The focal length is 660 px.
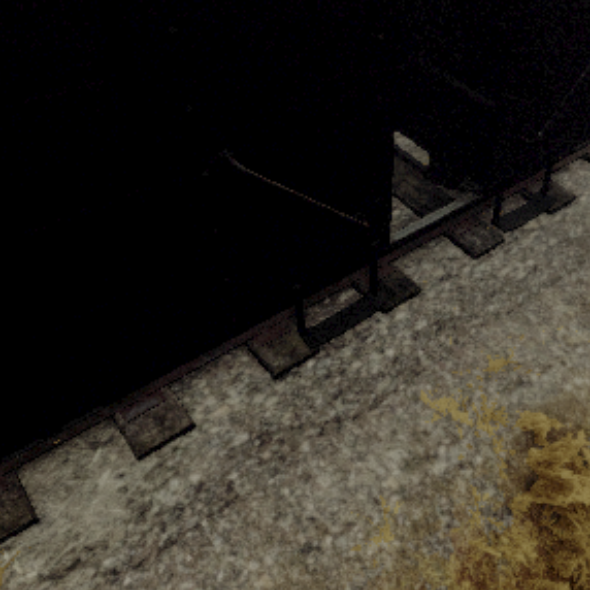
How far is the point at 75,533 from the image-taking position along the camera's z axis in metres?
4.39

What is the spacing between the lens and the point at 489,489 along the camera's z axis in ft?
14.8

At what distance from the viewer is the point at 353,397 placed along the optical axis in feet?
16.2

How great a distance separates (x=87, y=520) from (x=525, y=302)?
12.0 feet

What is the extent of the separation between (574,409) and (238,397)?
254 cm

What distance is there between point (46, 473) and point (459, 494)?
2.69 metres

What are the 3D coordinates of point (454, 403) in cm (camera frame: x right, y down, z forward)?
(120, 80, 478)

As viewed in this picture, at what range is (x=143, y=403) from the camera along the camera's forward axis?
490 cm

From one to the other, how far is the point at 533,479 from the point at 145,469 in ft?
8.73

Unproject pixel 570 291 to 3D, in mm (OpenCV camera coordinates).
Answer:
(2473, -23, 5549)

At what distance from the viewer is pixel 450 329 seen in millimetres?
5283

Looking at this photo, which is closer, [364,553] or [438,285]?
[364,553]

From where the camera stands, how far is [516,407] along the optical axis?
482 centimetres

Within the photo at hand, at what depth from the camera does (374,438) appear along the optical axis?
4764 mm

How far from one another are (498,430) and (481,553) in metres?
0.86

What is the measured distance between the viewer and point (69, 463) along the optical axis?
471 centimetres

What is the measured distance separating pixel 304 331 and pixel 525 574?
7.49ft

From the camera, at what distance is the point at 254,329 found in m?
5.25

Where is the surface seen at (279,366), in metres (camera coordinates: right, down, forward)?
(-0.07, 0.52, 5.02)
